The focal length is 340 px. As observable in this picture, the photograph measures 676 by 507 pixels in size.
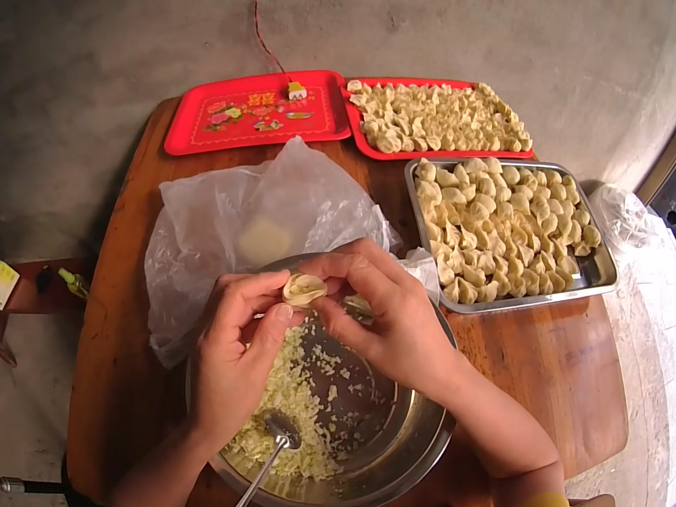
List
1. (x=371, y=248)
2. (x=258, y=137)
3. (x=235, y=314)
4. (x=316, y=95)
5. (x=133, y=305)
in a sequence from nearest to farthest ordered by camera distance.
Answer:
(x=235, y=314) < (x=371, y=248) < (x=133, y=305) < (x=258, y=137) < (x=316, y=95)

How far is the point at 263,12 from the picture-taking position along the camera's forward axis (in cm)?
57.6

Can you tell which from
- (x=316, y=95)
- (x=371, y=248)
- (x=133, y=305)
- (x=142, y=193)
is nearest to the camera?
(x=371, y=248)

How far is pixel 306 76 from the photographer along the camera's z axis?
0.711 metres

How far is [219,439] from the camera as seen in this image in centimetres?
21.5

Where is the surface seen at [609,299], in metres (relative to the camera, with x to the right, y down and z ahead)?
(1.260, 0.201, 1.165)

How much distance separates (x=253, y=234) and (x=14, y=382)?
1429 mm

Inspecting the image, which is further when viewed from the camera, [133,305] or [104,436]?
[133,305]

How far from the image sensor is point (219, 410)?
0.686ft

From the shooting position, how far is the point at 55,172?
2.678ft

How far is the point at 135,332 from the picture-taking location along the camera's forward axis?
1.337ft

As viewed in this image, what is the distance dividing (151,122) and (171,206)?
0.365 metres

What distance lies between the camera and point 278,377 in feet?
1.232

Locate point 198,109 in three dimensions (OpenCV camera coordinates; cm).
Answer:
(-30.3, -32.8, 66.2)

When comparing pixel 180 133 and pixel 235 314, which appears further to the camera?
pixel 180 133

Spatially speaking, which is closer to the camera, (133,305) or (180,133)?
(133,305)

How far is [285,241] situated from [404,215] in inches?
7.67

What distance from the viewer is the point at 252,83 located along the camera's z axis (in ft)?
2.314

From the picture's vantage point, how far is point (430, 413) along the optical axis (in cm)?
33.0

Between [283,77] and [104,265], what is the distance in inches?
22.23

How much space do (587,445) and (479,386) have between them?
0.305 metres

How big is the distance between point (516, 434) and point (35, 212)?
1563 mm

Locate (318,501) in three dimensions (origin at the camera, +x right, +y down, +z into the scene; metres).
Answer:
(-0.011, 0.278, 0.306)
